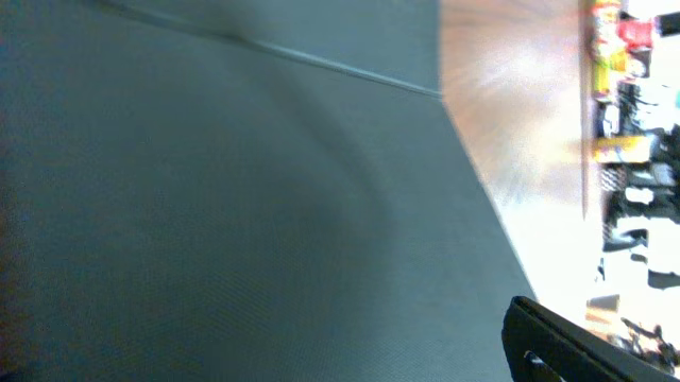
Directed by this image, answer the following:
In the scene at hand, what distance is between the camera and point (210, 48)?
0.11 metres

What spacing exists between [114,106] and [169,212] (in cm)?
3.1

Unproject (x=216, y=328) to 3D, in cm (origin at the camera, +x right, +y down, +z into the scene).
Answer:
(-4.0, 4.3, 10.9)

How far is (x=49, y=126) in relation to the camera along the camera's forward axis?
7.8cm

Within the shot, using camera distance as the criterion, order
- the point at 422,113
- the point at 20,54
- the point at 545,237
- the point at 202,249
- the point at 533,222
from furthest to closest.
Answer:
the point at 545,237
the point at 533,222
the point at 422,113
the point at 202,249
the point at 20,54

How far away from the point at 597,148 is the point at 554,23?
51.2cm

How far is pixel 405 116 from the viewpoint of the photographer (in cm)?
19.3

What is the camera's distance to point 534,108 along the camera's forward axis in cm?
40.0

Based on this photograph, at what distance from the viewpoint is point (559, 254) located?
1.766ft

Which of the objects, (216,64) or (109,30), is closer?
(109,30)

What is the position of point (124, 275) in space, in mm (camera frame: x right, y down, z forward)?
(-58, 22, 90)

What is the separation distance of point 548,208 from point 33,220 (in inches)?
20.78

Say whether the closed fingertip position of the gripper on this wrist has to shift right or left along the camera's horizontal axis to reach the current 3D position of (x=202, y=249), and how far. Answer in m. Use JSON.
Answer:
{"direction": "left", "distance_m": 0.042}

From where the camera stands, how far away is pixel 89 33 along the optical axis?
83mm

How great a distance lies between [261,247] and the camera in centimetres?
12.4

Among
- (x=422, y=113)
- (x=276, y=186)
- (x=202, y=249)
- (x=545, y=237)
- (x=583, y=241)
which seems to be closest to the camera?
(x=202, y=249)

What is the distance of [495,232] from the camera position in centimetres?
30.5

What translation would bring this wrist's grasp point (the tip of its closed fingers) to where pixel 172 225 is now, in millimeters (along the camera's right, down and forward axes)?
(-48, -24, 4)

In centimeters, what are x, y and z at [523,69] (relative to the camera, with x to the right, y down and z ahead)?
(18.9, -12.8, 35.8)

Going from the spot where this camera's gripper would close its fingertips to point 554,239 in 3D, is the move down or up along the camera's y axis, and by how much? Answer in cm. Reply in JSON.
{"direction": "down", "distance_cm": 3.6}

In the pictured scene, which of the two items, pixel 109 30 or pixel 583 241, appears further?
pixel 583 241

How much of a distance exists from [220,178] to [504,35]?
306mm

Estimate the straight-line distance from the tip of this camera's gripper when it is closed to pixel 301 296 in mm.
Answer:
47

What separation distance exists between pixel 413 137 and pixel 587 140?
28.06 inches

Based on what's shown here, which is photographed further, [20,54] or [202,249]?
[202,249]

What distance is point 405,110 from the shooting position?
0.19m
